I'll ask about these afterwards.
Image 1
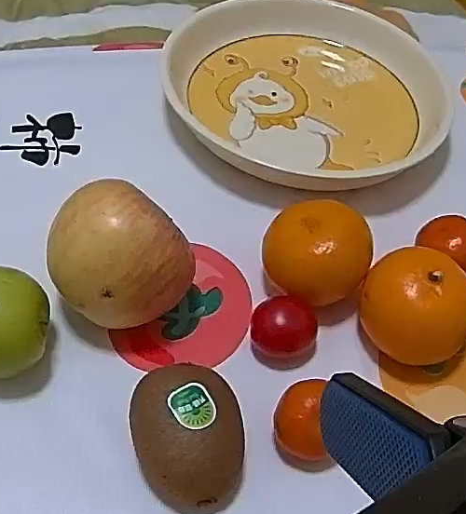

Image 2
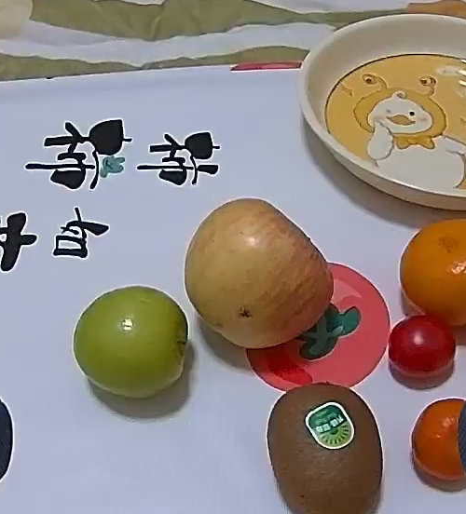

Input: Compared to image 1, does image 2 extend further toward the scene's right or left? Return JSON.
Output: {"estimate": "left"}
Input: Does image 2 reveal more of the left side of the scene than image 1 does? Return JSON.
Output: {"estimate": "yes"}
